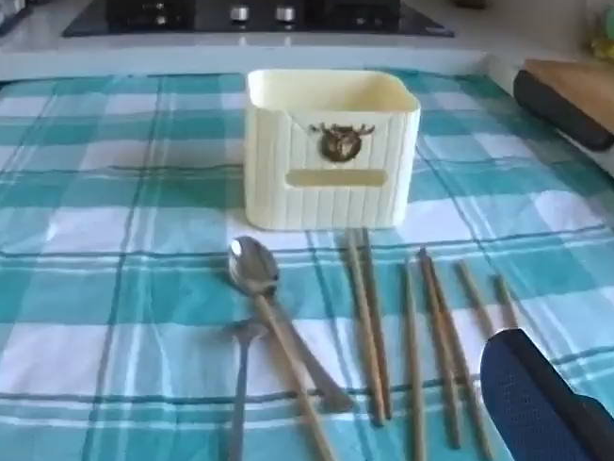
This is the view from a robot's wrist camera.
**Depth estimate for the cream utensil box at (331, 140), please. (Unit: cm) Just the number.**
52.2

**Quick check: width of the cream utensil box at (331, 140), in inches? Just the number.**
6.3

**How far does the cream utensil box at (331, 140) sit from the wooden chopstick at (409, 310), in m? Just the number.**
0.167

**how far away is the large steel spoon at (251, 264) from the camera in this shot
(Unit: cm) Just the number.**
49.1

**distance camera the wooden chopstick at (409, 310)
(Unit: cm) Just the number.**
45.3

